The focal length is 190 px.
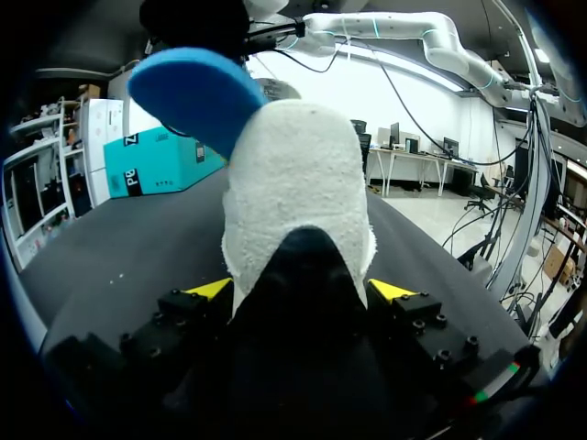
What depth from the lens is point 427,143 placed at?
3.136 m

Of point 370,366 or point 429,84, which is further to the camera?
point 429,84

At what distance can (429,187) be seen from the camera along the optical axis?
133.54 inches

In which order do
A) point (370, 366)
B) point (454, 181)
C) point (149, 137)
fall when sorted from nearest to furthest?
1. point (370, 366)
2. point (149, 137)
3. point (454, 181)

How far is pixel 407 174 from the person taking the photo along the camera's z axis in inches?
131.74

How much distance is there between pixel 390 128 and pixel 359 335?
12.515 ft

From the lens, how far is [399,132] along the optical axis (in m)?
2.929

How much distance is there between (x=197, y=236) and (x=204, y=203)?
12.1 centimetres

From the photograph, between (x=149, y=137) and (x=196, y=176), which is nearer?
(x=149, y=137)

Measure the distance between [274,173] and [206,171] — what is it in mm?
526

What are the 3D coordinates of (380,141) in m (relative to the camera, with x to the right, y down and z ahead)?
(1.507, -1.359, 3.127)

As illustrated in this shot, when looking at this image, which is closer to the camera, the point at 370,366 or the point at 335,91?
the point at 370,366

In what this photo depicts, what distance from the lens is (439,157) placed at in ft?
9.305

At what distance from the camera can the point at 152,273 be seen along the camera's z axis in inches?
5.34

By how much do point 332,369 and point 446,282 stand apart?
0.413 feet

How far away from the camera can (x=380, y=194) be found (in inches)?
114.91

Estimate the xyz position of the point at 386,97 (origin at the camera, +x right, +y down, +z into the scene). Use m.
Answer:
(1.621, -2.159, 2.774)

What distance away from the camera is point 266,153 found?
7.9 cm

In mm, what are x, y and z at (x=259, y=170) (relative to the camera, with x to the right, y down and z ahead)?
(-16, -19, 80)

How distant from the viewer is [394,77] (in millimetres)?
2537

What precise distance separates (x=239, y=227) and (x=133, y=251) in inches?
7.39

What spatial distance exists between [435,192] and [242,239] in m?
4.290

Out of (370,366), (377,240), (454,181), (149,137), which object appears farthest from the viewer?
(454,181)
